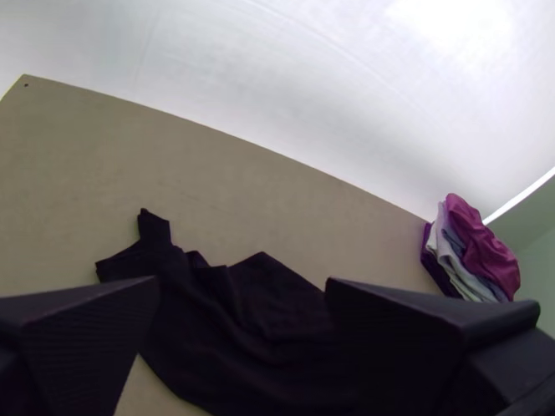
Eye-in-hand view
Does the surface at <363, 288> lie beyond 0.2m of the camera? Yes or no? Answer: no
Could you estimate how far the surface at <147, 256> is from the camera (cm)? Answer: 27.3cm
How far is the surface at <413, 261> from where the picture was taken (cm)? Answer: 58.7cm
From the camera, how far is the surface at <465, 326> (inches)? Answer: 1.8in
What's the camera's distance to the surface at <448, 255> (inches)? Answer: 21.7in
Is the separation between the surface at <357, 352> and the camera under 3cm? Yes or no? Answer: no
